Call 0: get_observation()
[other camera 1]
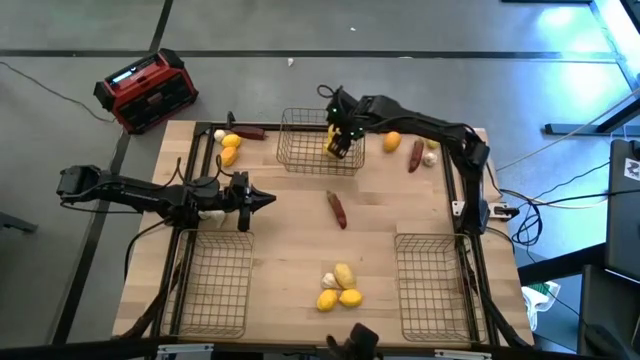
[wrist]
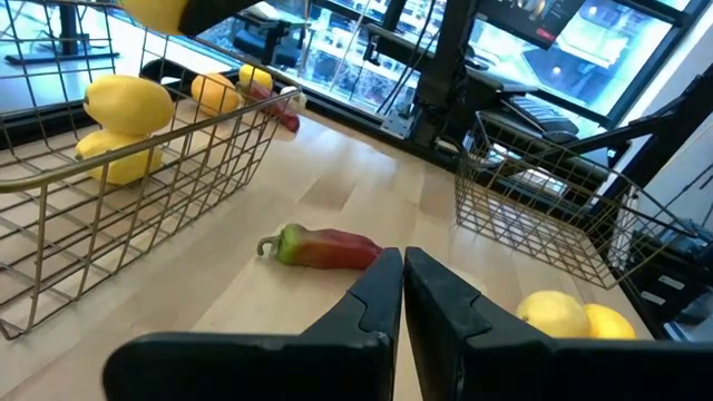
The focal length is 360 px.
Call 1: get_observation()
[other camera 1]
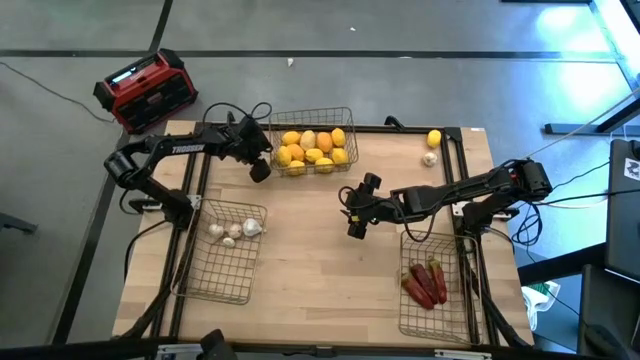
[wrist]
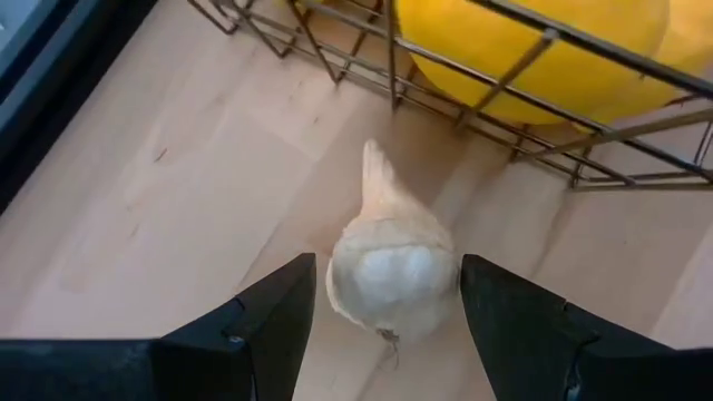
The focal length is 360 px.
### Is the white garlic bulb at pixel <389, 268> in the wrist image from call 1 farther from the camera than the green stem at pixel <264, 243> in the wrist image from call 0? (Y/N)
N

